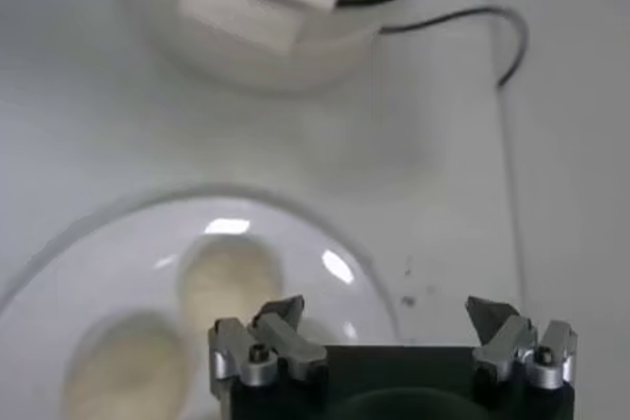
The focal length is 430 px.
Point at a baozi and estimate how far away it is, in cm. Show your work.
Position in the image: (229, 285)
Edges: (178, 292), (279, 262)
Size in pixels = √((279 − 178)² + (292 − 262)²) = 105 px
True size ≈ 8.5 cm
Depth = focal length × true size ÷ size in pixels = 430 × 8.5 ÷ 105 = 34.8 cm
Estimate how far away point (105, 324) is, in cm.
32.1
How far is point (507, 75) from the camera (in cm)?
57.6
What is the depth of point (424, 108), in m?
0.506
